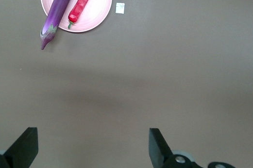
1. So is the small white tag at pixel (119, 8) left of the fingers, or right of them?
Right
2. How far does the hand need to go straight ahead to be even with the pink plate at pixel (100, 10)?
39.3 cm
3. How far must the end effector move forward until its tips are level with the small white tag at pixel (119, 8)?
40.2 cm
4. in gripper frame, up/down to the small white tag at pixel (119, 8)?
18.2 cm up
